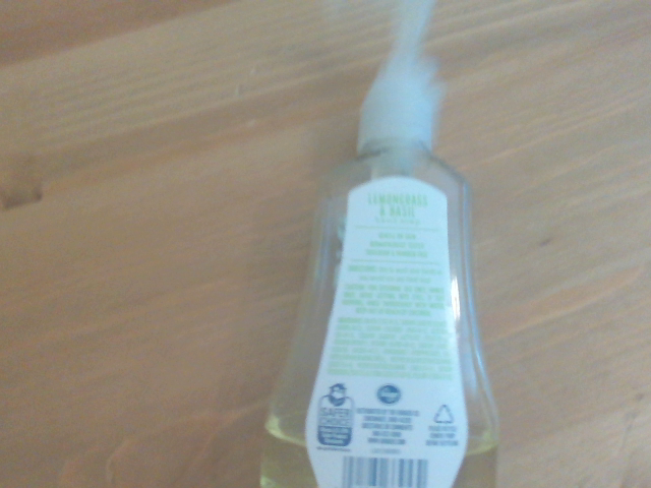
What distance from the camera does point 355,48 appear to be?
10.23 inches

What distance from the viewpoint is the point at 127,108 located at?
0.822ft

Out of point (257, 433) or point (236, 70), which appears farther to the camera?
point (236, 70)

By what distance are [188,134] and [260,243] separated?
5.4 cm

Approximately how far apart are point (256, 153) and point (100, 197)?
63 millimetres

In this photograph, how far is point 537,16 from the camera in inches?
10.45

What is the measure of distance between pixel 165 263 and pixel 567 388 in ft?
0.52

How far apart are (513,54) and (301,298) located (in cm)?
13.7

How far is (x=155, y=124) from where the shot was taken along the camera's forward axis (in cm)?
24.9

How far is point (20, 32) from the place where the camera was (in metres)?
0.26

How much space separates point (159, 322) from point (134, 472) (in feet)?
0.17

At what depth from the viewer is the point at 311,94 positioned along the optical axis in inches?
10.01

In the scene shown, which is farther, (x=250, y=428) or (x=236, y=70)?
(x=236, y=70)

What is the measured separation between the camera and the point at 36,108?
25.0 cm

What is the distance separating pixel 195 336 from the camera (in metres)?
0.23

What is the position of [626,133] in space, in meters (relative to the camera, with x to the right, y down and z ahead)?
(0.124, -0.048, 0.254)

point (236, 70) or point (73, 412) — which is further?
point (236, 70)

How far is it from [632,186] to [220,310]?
0.17 metres

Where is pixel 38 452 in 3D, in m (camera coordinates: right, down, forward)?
(-0.100, 0.071, 0.218)

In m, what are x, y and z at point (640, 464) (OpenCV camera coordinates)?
(0.114, 0.076, 0.222)

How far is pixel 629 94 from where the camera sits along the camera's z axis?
0.26m
